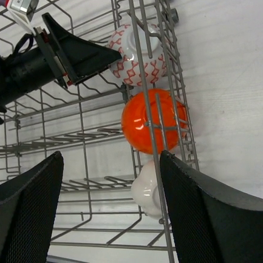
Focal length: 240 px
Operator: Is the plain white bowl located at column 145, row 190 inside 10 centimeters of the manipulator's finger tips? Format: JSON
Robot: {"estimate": false}
